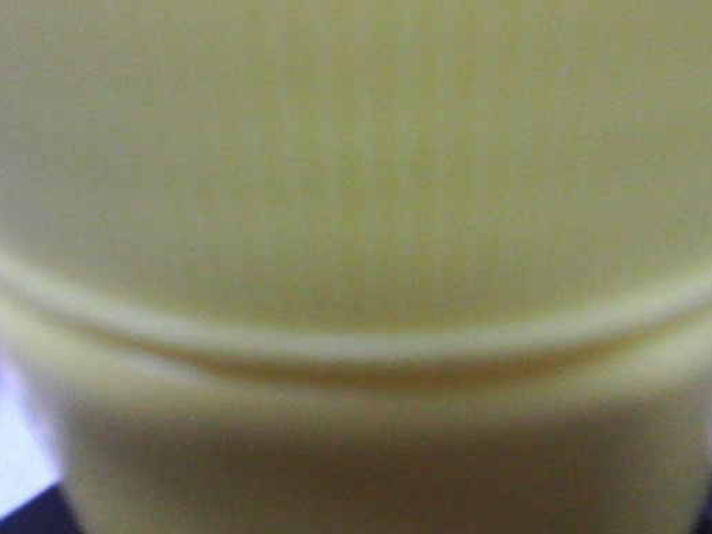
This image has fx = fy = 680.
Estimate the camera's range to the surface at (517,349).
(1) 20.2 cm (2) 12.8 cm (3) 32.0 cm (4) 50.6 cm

2

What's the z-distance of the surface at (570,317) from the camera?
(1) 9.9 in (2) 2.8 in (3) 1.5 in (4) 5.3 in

4

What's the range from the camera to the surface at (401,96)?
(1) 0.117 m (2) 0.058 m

1

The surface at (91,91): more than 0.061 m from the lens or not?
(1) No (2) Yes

2

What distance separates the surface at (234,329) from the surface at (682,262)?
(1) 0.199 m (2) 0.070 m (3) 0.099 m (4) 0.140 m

3

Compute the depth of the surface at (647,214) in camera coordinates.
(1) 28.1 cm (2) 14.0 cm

2

